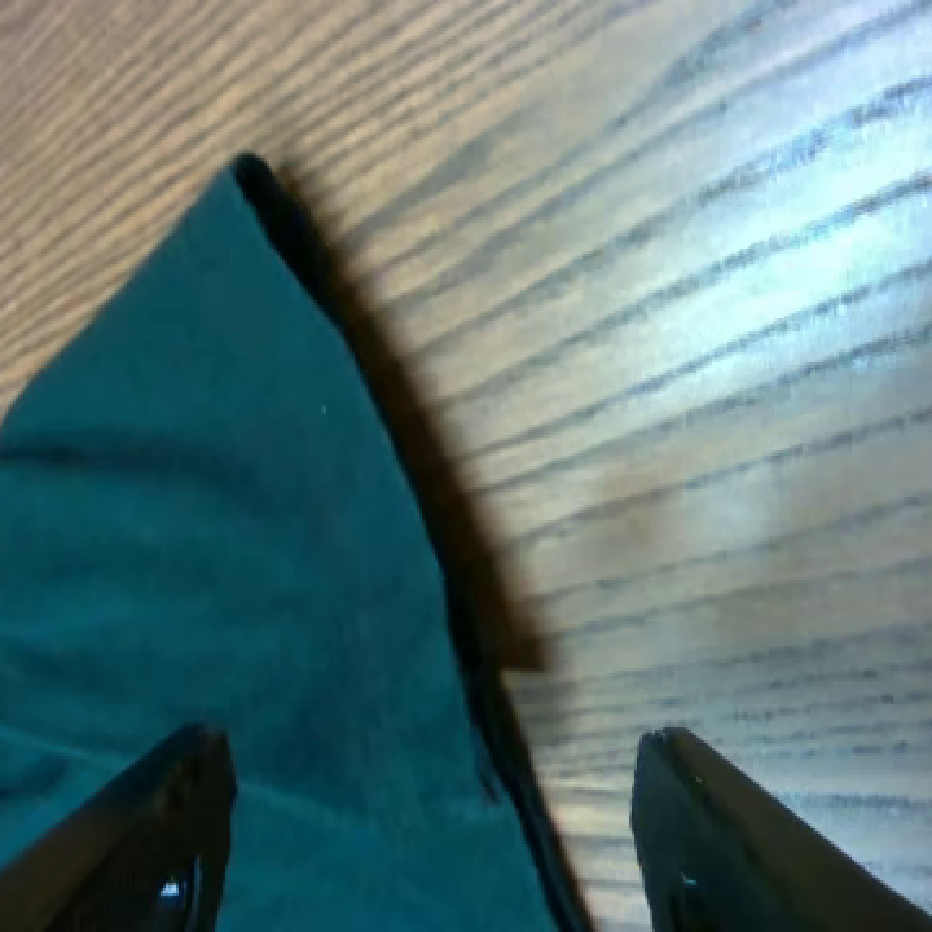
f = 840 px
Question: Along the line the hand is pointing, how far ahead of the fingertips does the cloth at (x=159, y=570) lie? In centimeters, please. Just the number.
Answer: 10.3

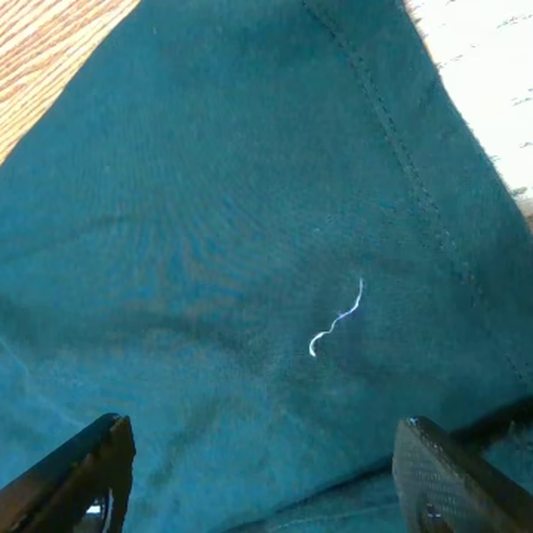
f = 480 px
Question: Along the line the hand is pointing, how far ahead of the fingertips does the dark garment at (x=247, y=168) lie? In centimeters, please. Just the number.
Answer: 9.8

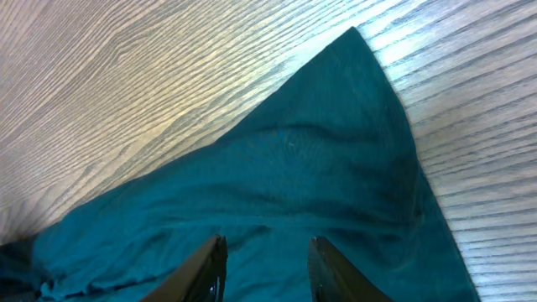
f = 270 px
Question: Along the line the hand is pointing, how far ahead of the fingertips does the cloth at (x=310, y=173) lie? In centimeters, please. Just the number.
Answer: 10.7

